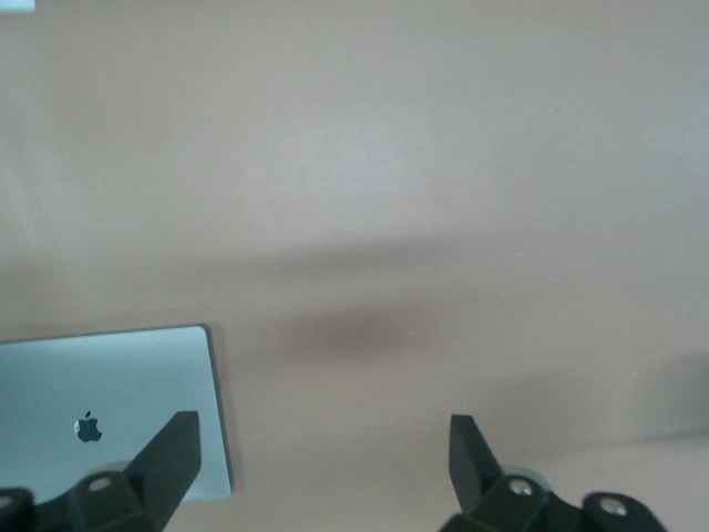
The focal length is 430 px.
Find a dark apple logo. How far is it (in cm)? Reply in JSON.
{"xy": [86, 431], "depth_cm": 49.0}
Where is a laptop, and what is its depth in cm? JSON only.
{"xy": [84, 399], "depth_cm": 48.4}
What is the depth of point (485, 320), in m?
0.488
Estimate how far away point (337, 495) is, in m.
0.514
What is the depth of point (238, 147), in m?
0.456
